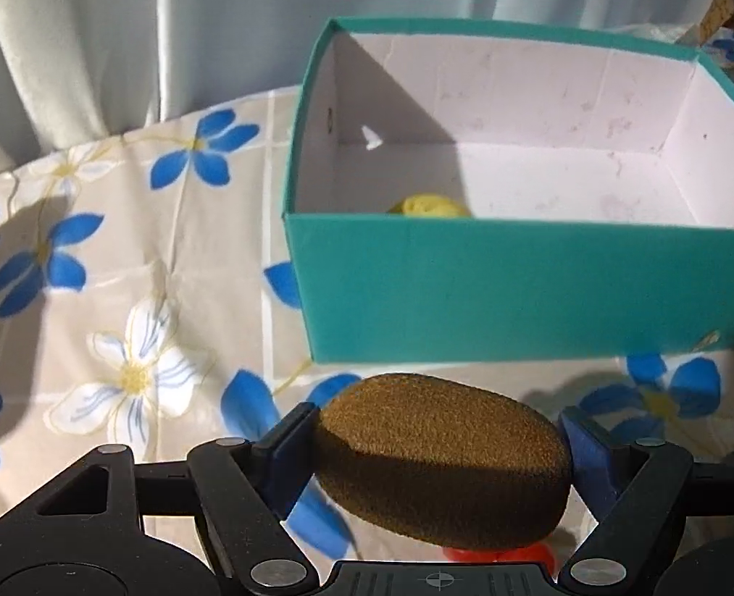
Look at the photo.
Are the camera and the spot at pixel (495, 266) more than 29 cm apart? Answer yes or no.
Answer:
no
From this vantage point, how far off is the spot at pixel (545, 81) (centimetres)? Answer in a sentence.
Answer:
From the lens, the spot at pixel (545, 81) is about 37.0 cm away.
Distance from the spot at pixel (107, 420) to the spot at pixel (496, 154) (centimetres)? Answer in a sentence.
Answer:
The segment joining the spot at pixel (496, 154) and the spot at pixel (107, 420) has a length of 33.6 cm.
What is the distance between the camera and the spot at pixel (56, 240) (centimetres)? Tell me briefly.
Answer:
The spot at pixel (56, 240) sits 36.7 cm from the camera.
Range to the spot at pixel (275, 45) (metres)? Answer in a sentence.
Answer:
From the viewpoint of this photo, the spot at pixel (275, 45) is 0.453 m away.
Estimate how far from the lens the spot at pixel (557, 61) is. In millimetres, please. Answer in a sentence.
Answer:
In this image, the depth of the spot at pixel (557, 61) is roughly 356 mm.
